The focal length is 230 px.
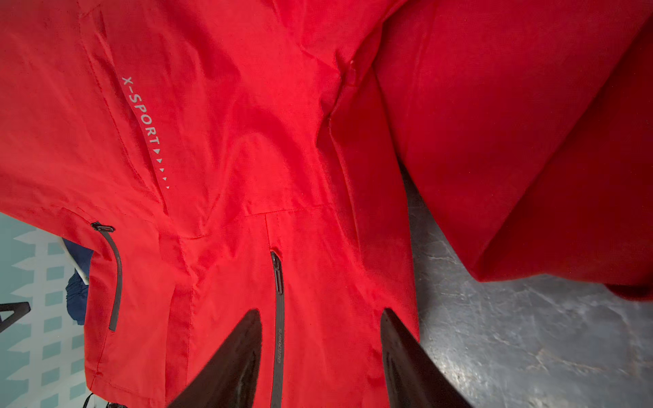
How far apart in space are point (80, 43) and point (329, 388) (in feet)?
1.028

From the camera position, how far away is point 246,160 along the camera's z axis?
182 mm

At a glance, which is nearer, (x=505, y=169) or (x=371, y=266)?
(x=505, y=169)

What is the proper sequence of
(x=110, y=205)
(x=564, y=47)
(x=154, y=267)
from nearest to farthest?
(x=564, y=47) → (x=110, y=205) → (x=154, y=267)

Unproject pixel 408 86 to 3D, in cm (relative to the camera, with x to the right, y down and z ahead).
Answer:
(4.8, -5.7, 12.5)

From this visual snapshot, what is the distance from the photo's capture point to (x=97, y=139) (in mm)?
217

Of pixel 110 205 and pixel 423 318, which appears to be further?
pixel 110 205

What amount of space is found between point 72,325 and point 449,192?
95.2cm

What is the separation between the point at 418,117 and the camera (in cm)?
12.4

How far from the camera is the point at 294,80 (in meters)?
0.139

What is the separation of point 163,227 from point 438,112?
307 millimetres

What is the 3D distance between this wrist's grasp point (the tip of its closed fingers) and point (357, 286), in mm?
67

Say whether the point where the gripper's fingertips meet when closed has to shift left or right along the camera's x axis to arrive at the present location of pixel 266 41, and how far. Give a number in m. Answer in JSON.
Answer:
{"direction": "left", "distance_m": 0.034}

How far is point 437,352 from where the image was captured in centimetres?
14.4

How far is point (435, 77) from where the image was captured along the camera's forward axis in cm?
11.5

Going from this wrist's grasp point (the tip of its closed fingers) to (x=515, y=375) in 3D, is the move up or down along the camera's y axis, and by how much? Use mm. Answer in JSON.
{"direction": "down", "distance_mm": 38}

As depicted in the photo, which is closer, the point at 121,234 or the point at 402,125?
the point at 402,125

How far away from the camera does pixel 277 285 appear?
0.641 feet

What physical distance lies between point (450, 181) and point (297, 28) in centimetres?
10.8

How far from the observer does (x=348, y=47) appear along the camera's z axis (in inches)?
4.25

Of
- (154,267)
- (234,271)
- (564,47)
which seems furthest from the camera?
(154,267)

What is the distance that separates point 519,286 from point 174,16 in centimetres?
26.6

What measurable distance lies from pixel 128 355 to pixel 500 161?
1.684 ft

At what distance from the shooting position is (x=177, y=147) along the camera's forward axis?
0.194 meters

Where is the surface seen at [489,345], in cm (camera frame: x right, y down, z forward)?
(9.5, 7.8, 12.9)

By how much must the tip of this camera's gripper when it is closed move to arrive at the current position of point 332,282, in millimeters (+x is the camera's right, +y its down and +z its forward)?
(7, 6, 70)

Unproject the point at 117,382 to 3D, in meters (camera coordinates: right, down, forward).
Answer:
(-0.318, 0.270, 0.357)
